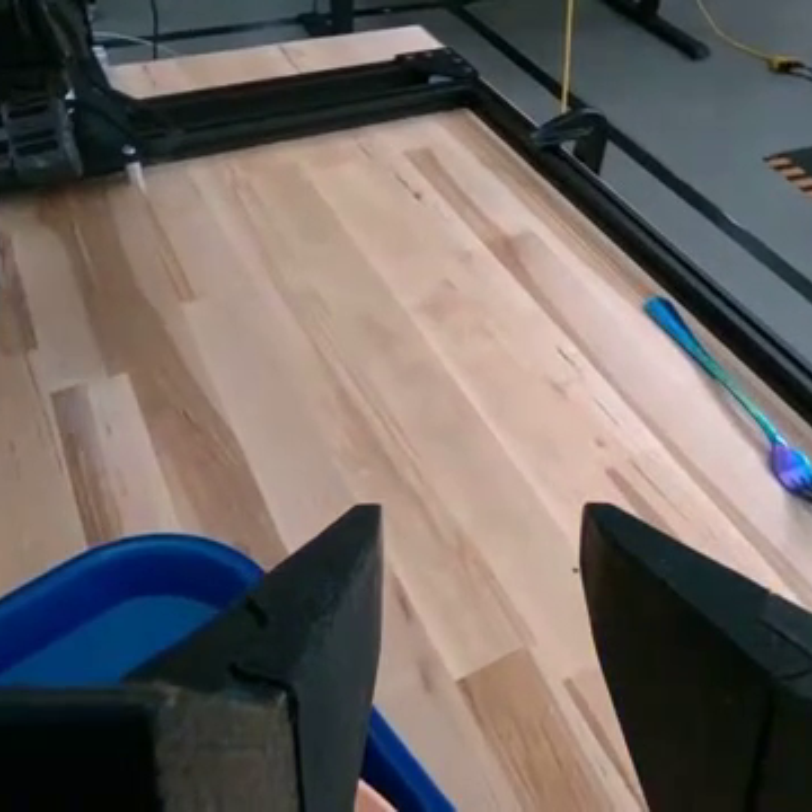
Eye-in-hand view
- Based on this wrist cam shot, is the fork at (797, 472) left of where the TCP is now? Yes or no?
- No
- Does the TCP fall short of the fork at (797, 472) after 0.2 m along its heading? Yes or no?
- Yes
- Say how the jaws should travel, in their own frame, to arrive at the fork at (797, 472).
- Right by 0.205 m, down by 0.125 m, forward by 0.283 m
